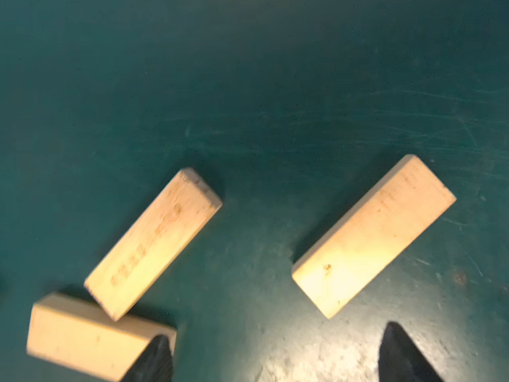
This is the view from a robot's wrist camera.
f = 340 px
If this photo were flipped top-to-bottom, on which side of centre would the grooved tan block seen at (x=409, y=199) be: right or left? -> right
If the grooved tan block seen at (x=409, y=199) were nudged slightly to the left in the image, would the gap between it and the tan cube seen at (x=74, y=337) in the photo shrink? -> yes
